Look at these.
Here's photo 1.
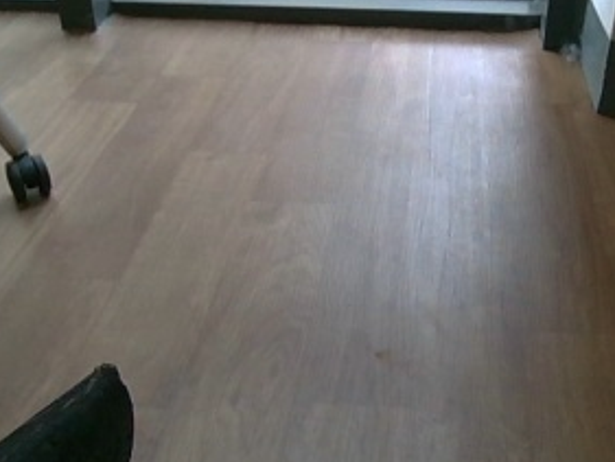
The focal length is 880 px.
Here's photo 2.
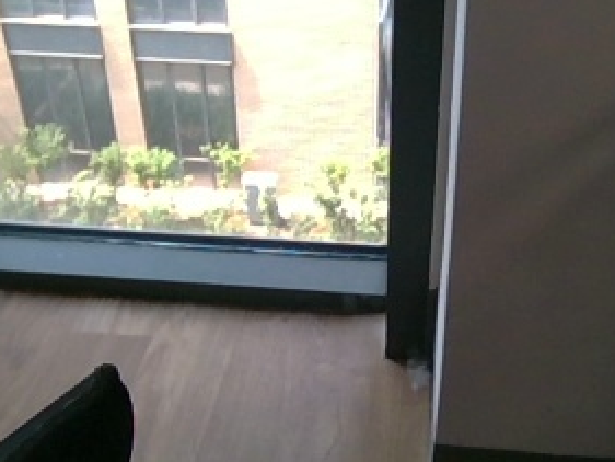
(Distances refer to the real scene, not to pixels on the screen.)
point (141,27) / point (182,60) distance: 2 inches
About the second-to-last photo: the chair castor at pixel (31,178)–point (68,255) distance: 5 inches
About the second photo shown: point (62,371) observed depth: 41 inches
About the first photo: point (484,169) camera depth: 43 inches
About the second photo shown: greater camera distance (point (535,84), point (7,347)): Point (7,347)
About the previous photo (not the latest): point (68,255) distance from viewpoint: 38 inches
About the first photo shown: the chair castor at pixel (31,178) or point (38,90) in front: The chair castor at pixel (31,178)
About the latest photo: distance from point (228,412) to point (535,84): 23 inches
